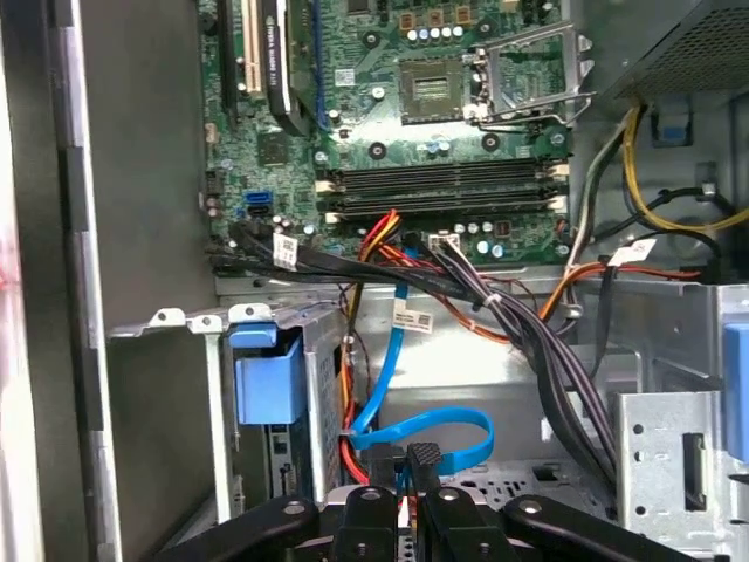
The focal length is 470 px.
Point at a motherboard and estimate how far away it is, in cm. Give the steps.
Pixel: (355, 110)
Opposite edges: (206, 133), (568, 133)
Apparent size = 568 − 206 = 362 px
True size ≈ 24.2 cm
Distance = focal length × true size ÷ apparent size = 470 × 24.2 ÷ 362 = 31.4 cm
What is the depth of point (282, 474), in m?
0.187
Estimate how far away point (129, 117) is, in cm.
22.9
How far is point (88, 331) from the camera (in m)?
0.175
